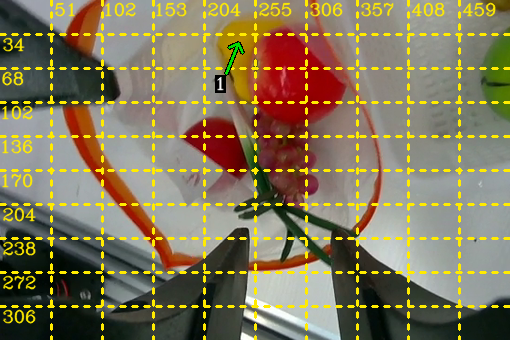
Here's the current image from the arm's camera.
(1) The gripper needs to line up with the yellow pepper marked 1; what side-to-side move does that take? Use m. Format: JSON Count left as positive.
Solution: {"left_m": 0.046}
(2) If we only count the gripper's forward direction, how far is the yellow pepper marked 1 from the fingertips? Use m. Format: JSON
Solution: {"result_m": 0.225}
